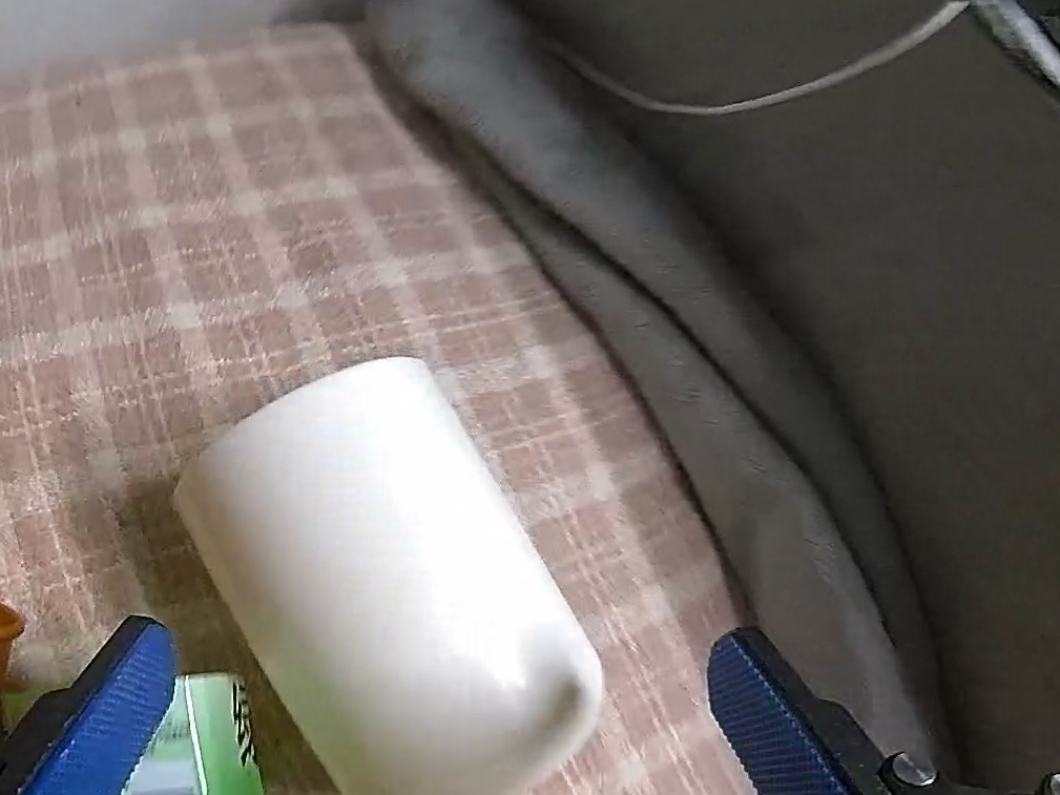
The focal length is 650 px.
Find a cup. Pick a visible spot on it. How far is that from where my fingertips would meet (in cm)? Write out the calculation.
Where the fingertips would meet: at (441, 623), depth ≈ 12.9 cm
Cup: at (371, 560), depth ≈ 12.4 cm
Forward = object depth - fingertip depth = 12.4 - 12.9 = -0.5 cm
Right of the fingertips ≈ -1.4 cm
Down from the fingertips ≈ -1.4 cm
Total distance = √(forward² + right² + down²) = √((-0.5)² + (-1.4)² + (-1.4)²) = 2.0 cm
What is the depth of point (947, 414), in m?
0.17
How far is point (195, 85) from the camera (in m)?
0.25
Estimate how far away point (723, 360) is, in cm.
21.9
